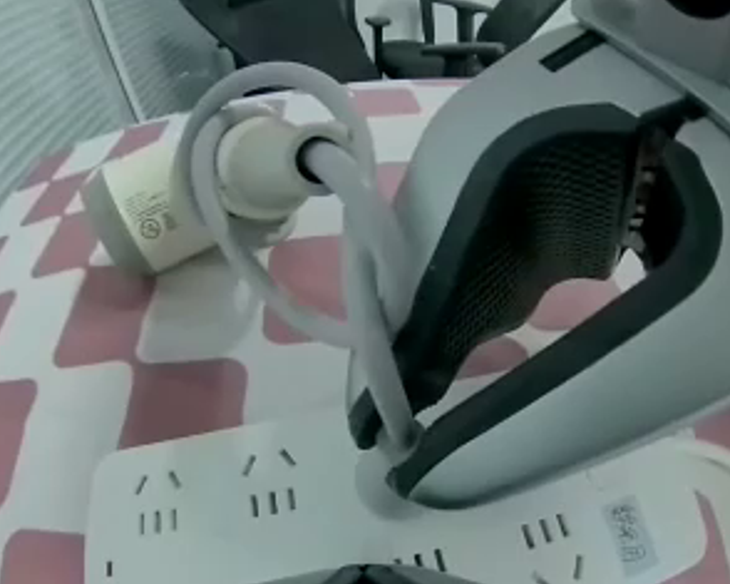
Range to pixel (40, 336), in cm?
Roughly 20.3 centimeters.
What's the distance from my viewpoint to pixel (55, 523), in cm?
12.3 centimeters.
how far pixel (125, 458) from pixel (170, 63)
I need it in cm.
I'd say 116.0 centimeters.
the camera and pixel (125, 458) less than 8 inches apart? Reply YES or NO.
YES
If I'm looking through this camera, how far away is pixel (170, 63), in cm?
Around 93.0 centimeters.
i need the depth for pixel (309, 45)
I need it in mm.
Approximately 994 millimeters.
